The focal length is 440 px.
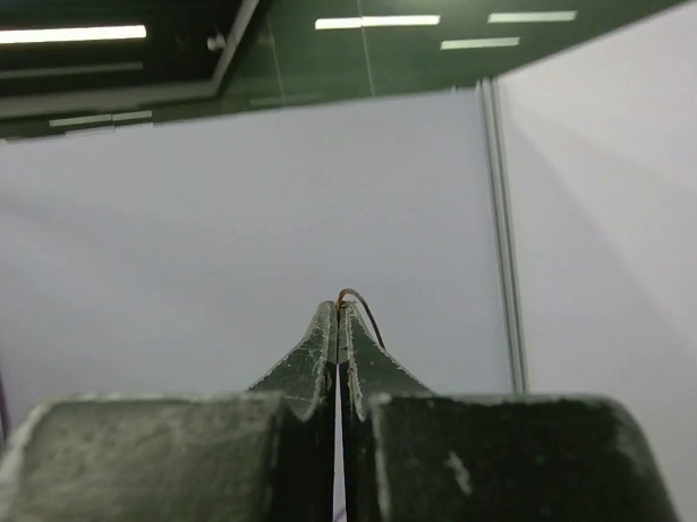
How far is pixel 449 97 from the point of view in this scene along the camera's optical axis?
958mm

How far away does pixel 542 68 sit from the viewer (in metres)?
0.843

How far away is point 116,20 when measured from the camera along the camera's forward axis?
11.161ft

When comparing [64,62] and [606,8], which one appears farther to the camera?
[64,62]

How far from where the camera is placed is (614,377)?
83.7 cm

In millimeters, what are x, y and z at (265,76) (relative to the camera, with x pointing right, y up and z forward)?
(-739, 1649, 3927)

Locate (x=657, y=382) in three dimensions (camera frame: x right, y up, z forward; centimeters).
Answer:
(53.2, -20.9, 76.0)

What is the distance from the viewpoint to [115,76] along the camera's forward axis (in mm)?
4006

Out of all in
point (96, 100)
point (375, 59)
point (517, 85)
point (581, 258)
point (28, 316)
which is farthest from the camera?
point (96, 100)

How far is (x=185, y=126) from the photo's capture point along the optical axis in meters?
0.799

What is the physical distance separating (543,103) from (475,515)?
964mm

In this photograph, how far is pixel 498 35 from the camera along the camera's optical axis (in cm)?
236.6

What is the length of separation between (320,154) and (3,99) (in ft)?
14.173

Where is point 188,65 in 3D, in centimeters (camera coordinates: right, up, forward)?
(-145.6, 178.6, 398.6)

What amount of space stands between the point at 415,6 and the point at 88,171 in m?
2.496

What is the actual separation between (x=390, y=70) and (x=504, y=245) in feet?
7.452

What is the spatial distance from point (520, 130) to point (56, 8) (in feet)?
12.069

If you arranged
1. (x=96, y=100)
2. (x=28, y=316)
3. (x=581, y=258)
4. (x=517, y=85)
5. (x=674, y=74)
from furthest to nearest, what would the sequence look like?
(x=96, y=100), (x=517, y=85), (x=581, y=258), (x=28, y=316), (x=674, y=74)

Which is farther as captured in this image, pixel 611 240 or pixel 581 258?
pixel 581 258

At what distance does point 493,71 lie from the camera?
244.7 centimetres

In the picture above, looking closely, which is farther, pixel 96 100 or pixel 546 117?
pixel 96 100

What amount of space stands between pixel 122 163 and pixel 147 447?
2.803 ft

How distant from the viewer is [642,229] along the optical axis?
0.732m
